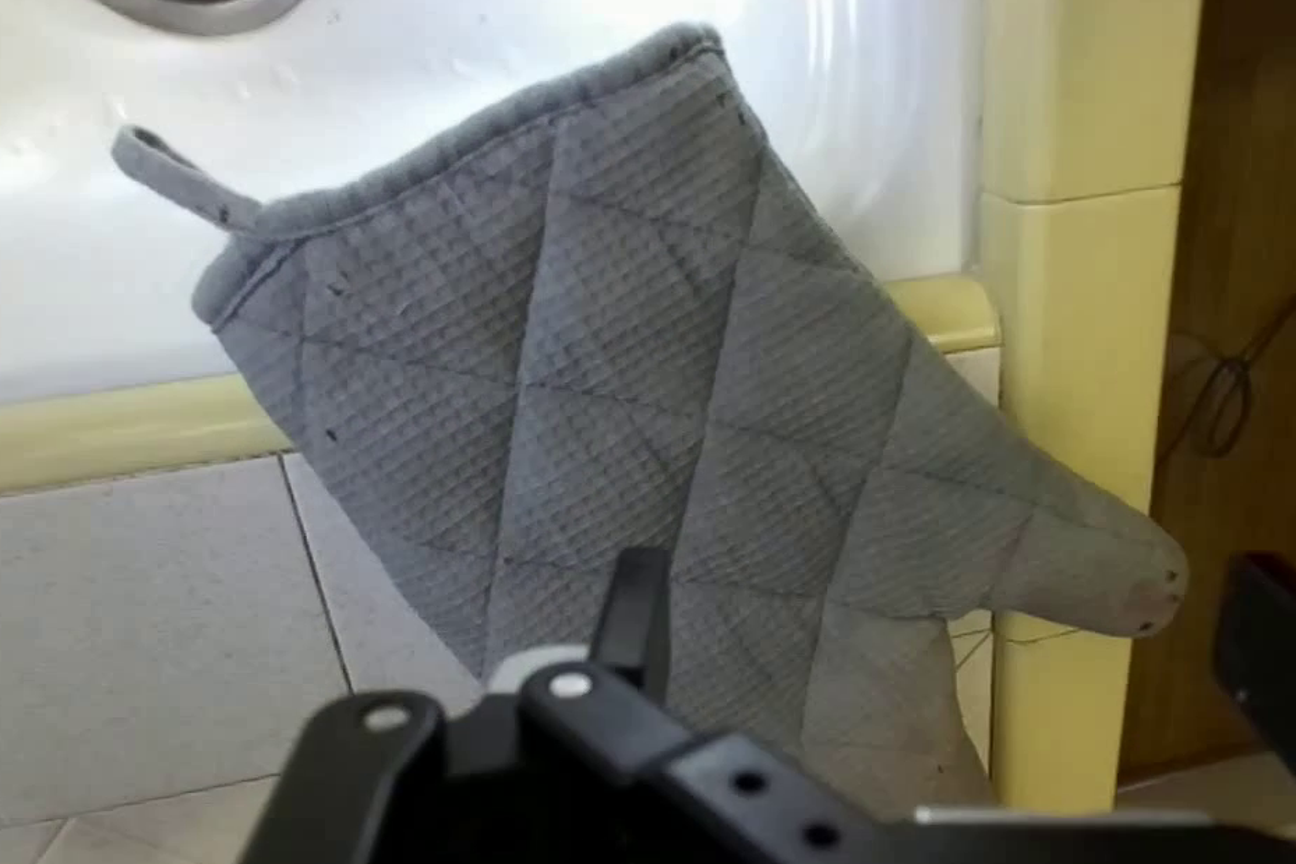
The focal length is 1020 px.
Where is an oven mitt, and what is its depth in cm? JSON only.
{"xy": [574, 348], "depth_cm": 25.1}
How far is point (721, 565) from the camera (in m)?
0.284
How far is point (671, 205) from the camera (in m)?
0.248
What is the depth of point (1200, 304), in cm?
133.3
